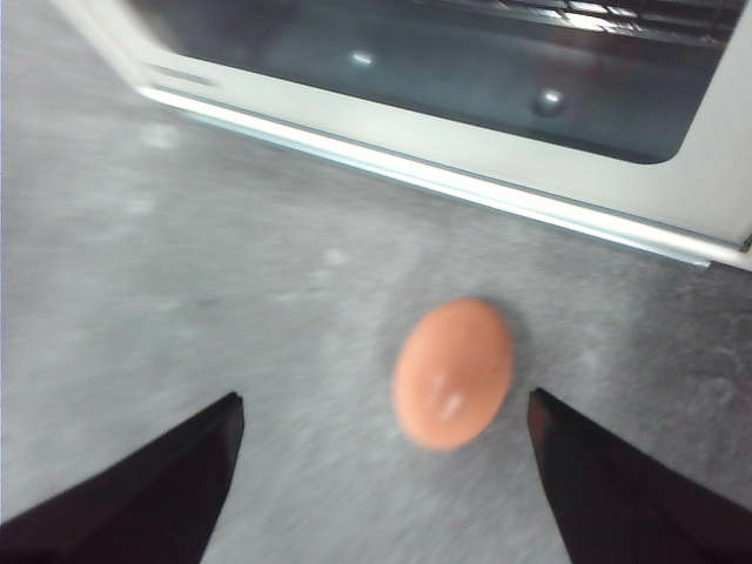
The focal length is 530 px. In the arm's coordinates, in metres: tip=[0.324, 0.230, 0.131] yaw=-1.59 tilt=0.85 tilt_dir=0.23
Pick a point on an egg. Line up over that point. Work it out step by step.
Egg: at (455, 371)
Spot straight below the gripper: (455, 460)
Error right in the picture ≈ 0.007 m
Error up in the picture ≈ 0.025 m
Picture right, in the arm's axes = (cos(yaw), sin(yaw)) = (cos(-1.59), sin(-1.59)) = (-0.019, -1.000)
Picture up, in the arm's axes = (-sin(yaw), cos(yaw)) = (1.000, -0.019)
Move = error right * picture right + error up * picture up = 0.007 * (-0.019, -1.000) + 0.025 * (1.000, -0.019) = (0.025, -0.007) m
Goal = tip + move = (0.324, 0.230) + (0.025, -0.007) = (0.349, 0.223) m
Distance to move = sqrt(0.025^2 + (-0.007)^2) = 0.026 m
Lined up before moving (within 0.02 m)? 0.026 >= 0.02, so no
